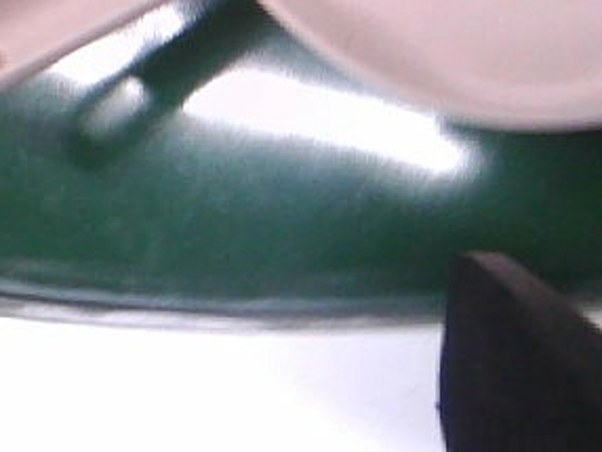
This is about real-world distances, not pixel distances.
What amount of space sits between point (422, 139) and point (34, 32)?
0.434ft

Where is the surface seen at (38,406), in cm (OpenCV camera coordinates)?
(-8.4, 5.8, 33.8)

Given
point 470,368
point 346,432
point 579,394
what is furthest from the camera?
point 346,432

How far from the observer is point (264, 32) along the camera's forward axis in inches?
13.96

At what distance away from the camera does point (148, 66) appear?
1.188 ft

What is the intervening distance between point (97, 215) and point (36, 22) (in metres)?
0.096

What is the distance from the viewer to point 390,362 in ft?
1.072

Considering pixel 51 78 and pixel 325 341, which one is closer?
pixel 325 341

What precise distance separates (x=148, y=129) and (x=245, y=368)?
91 millimetres

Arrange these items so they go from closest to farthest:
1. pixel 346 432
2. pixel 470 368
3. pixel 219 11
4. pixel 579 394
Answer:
pixel 579 394
pixel 470 368
pixel 346 432
pixel 219 11

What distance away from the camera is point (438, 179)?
347mm

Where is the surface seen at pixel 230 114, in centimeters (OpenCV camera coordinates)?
(-2.4, -3.8, 35.8)

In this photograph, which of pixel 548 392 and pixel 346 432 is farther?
pixel 346 432

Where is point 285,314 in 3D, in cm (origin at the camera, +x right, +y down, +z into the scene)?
(-0.6, 2.9, 35.1)

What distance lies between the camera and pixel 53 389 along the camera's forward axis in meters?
0.339

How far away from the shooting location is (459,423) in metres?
0.127

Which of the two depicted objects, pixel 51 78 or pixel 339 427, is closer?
pixel 339 427

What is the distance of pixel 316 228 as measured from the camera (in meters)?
0.355

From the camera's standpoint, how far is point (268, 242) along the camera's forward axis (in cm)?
35.8

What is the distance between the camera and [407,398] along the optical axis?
1.061 feet

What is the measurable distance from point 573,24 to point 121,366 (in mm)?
179

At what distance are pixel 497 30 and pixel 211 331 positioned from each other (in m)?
0.132

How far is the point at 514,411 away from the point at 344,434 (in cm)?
22.0
